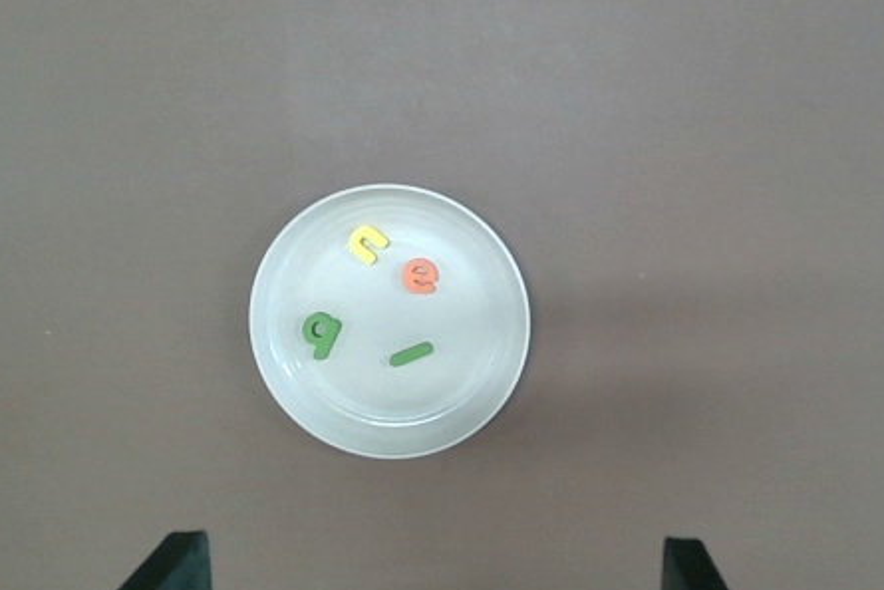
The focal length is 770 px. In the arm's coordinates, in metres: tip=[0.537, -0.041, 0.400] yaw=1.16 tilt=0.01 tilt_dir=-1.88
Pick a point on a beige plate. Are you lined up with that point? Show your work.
Beige plate: at (485, 330)
Going straight down, the gripper lands at: (479, 291)
Error right in the picture ≈ 0.004 m
Error up in the picture ≈ -0.029 m
Picture right, in the arm's axes = (cos(yaw), sin(yaw)) = (cos(1.16), sin(1.16)) = (0.399, 0.917)
Picture up, in the arm's axes = (-sin(yaw), cos(yaw)) = (-0.917, 0.399)
Move = error right × picture right + error up × picture up = 0.004 × (0.399, 0.917) + (-0.029) × (-0.917, 0.399) = (0.028, -0.008) m
Target = tip + move = (0.537, -0.041) + (0.028, -0.008) = (0.565, -0.049) m
Distance to move = √(0.028² + (-0.008)²) = 0.029 m
Lined up (within 0.02 m)? 0.029 ≥ 0.02, so no
